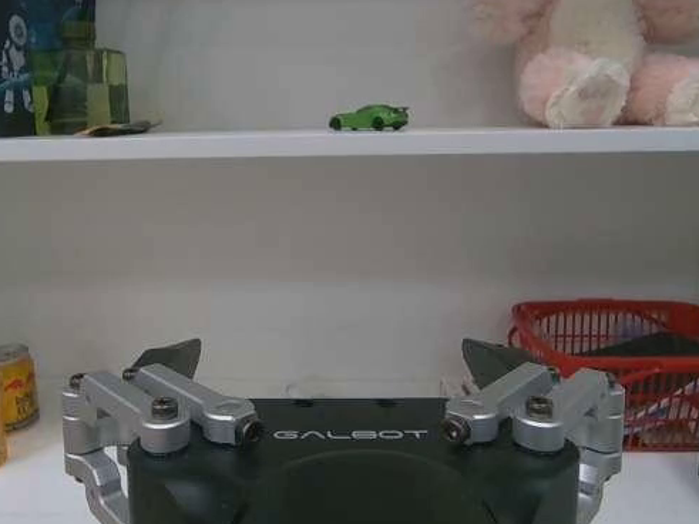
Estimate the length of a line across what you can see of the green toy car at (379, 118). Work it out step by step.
Real size ≈ 7.8 cm
Edges: (330, 118), (407, 118)
Apparent size = 407 − 330 = 77 px
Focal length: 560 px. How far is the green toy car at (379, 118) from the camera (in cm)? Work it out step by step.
Depth = focal length × real size / apparent size = 560 × 7.8 / 77 = 56.7 cm
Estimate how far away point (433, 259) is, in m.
0.732
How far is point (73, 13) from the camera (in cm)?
64.9
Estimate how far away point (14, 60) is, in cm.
56.0
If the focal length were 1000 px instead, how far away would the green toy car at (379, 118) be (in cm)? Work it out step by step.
Depth = focal length × real size / apparent size = 1000 × 7.8 / 77 = 101.3 cm
